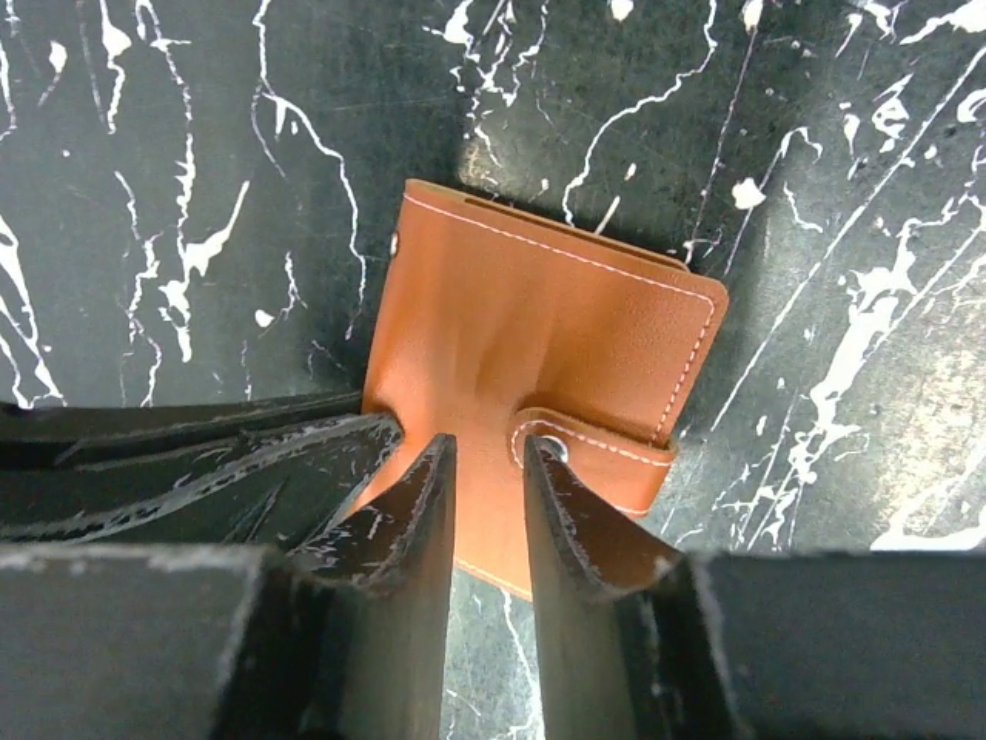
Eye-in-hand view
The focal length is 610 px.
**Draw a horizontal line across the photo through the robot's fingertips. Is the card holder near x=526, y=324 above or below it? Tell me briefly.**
In the photo, the card holder near x=526, y=324 is above the robot's fingertips.

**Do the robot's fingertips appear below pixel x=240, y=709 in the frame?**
No.

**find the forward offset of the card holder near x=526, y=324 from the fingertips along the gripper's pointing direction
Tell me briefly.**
Still 0.024 meters.

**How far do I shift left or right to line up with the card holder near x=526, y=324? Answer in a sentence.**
I'd say 0.008 meters right.

